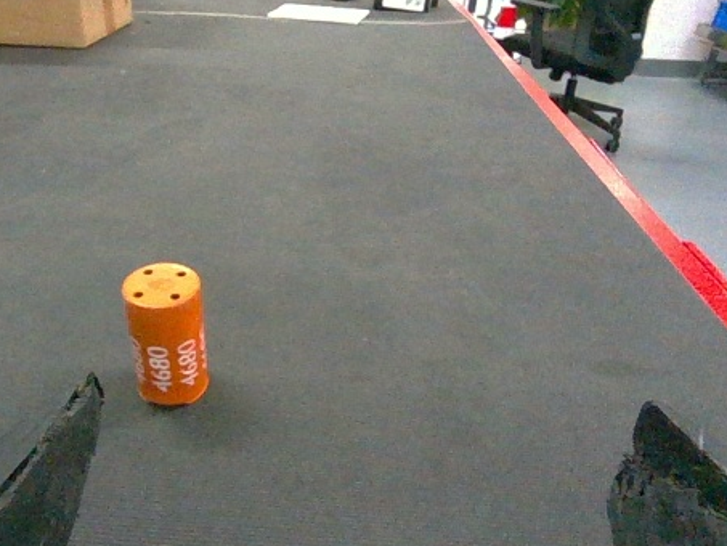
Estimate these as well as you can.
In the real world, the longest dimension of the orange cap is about 87 mm.
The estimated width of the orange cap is 42 mm.
